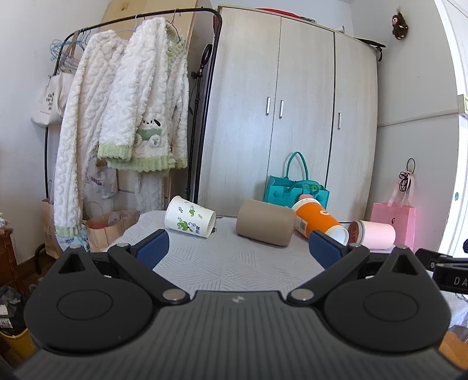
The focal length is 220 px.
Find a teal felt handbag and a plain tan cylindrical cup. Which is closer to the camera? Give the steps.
Teal felt handbag: pixel (281, 191), depth ≈ 93.0 cm
Plain tan cylindrical cup: pixel (260, 221), depth ≈ 38.9 cm
Depths: 38.9 < 93.0
Closer to the camera: plain tan cylindrical cup
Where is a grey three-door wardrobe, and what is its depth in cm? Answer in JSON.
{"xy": [294, 85], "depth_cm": 106.8}
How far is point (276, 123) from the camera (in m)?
1.088
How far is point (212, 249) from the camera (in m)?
0.348
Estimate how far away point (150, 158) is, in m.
0.746
